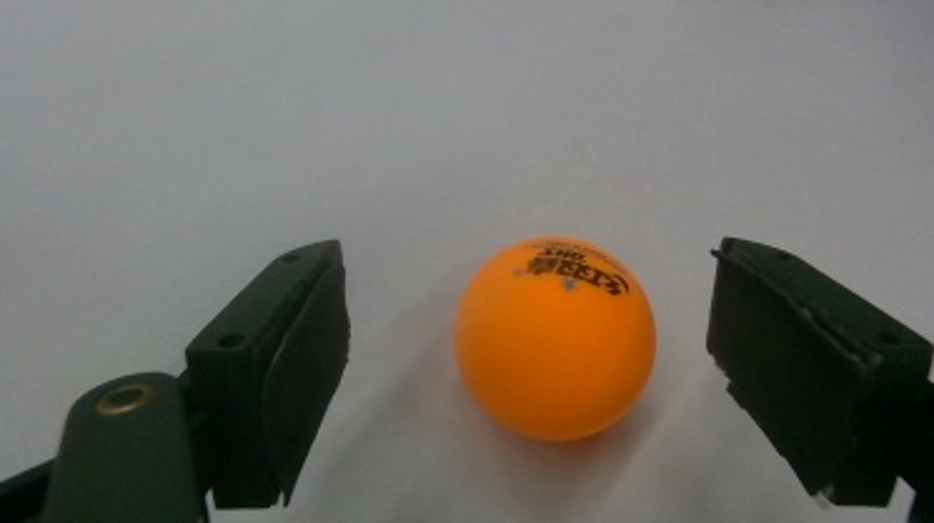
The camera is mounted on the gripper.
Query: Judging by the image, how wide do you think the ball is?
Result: 38 mm
